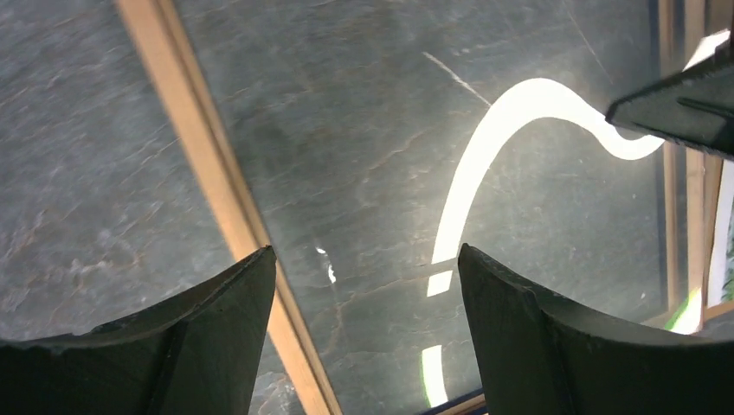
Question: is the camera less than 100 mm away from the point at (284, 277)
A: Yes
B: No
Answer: B

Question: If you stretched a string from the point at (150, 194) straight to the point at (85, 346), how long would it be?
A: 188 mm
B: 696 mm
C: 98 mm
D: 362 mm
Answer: A

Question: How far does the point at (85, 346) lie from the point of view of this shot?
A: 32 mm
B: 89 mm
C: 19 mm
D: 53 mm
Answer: D

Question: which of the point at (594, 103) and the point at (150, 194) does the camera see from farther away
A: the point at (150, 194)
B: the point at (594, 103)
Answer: B

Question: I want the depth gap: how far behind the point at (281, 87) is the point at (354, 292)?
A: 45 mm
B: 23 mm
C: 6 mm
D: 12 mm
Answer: A

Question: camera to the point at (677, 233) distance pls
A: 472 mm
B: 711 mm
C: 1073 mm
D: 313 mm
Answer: D

